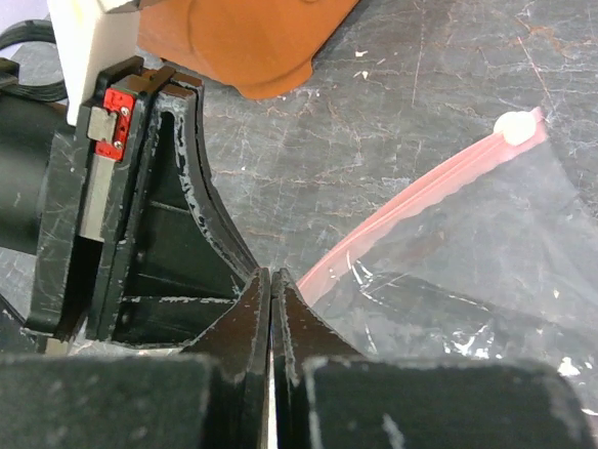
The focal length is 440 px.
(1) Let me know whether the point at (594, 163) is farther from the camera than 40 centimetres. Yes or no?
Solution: No.
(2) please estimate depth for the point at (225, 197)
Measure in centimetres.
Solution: 36.5 centimetres.
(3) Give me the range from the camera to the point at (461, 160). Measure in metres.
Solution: 0.313 metres.
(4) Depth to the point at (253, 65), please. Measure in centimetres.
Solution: 35.2 centimetres.
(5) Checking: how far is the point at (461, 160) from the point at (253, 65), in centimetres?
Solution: 17.5 centimetres.
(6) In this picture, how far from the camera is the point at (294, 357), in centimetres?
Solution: 7.7 centimetres.
